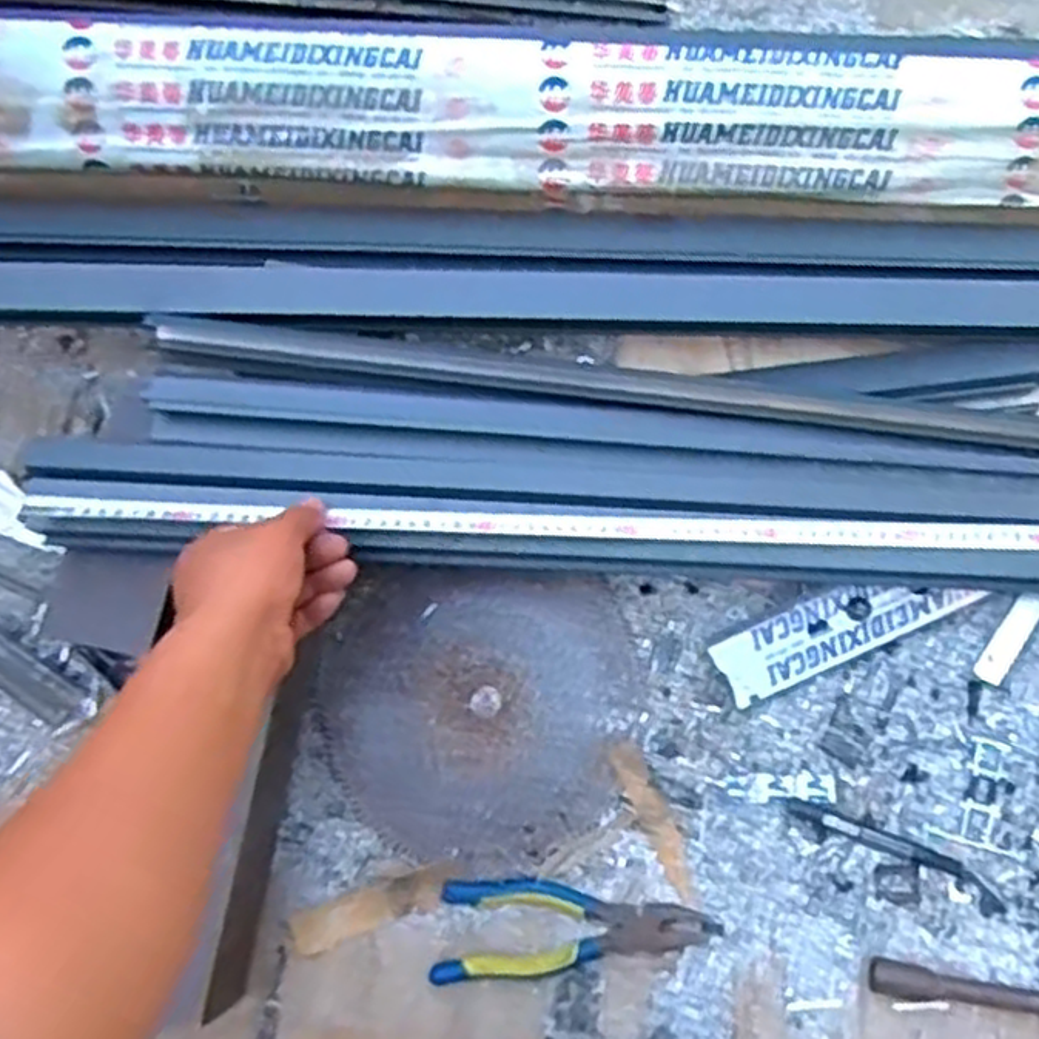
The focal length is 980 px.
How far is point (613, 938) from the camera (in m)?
0.697
